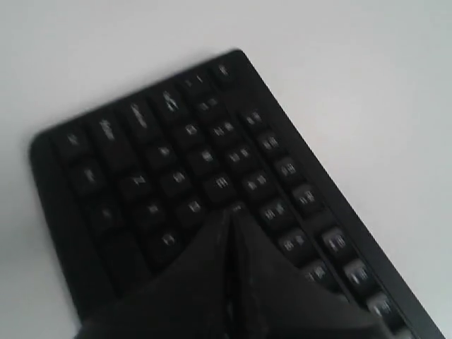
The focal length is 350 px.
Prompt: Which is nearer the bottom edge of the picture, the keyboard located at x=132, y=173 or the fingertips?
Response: the fingertips

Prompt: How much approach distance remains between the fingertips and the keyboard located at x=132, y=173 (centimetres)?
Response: 7.1

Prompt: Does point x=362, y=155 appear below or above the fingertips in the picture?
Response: above

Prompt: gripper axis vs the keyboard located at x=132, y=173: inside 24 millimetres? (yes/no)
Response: no

